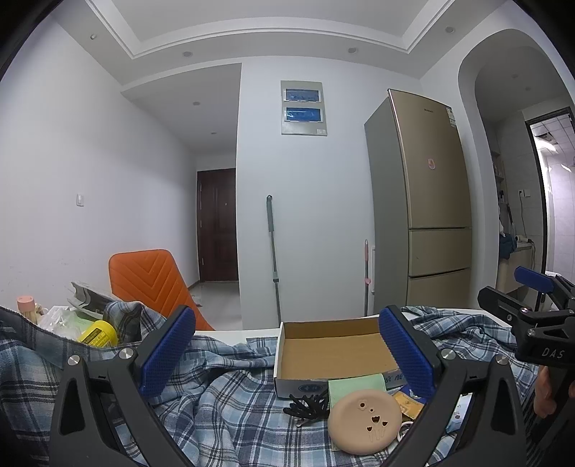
What distance separates the spot at pixel <158, 244> from the spot at pixel <208, 297> in meters? Use a full sentence.
The direct distance between the spot at pixel <158, 244> and the spot at pixel <208, 297> works out to 1.12 m.
Tell me if the spot at pixel <158, 244> is nearer to the camera than 4 m. True or false?
true
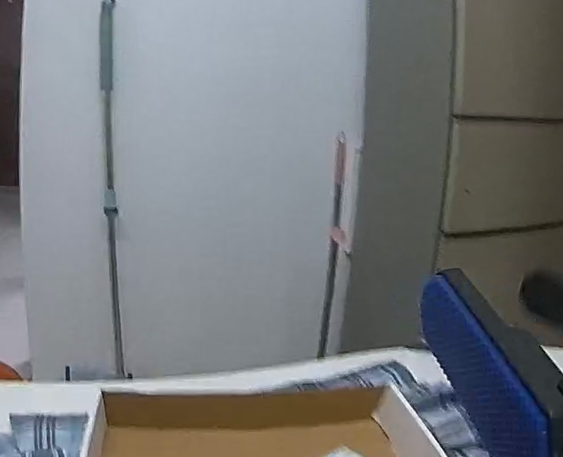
What distance separates the spot at pixel <58, 422> from the spot at pixel <72, 56> in meters? Use a full sentence.
The direct distance between the spot at pixel <58, 422> and the spot at pixel <72, 56> works out to 1.10 m.
Tell me if the spot at pixel <82, 86> is nearer to the camera than 0.6 m. True or false?
false
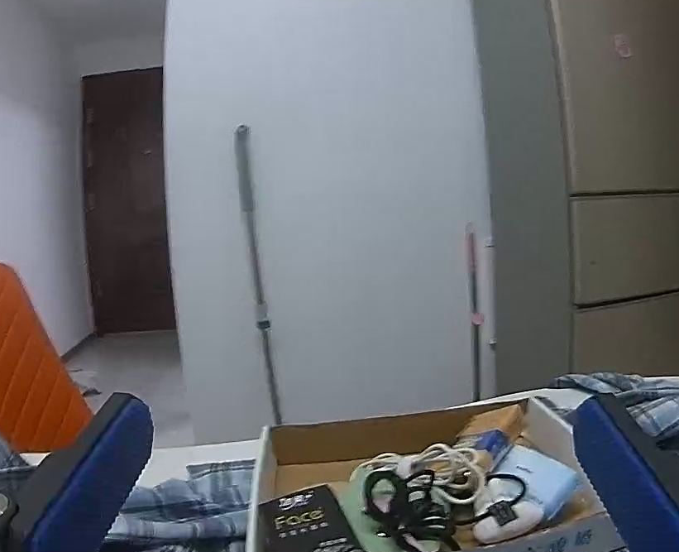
What distance separates the spot at pixel <18, 175> from the spot at pixel <377, 335> in meters? Use a full sentence.
The direct distance between the spot at pixel <18, 175> and the spot at pixel <377, 335> works out to 2.54 m.
Tell me if the spot at pixel <130, 131> is nearer to the camera than 7 m. True or false?
true
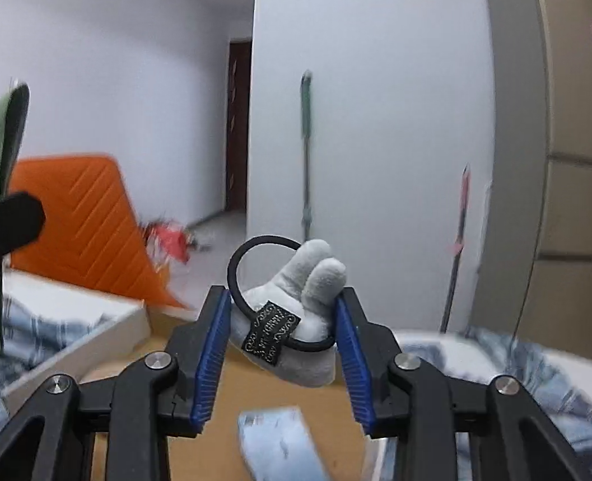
What distance separates the spot at pixel <14, 37> from the spot at pixel <326, 24> in meters? Use a full sentence.
The direct distance between the spot at pixel <14, 37> and the spot at pixel <326, 24> works out to 1.60 m.
Tell me if the spot at pixel <209, 107> is nearer to the camera than 8 m. True or false?
true
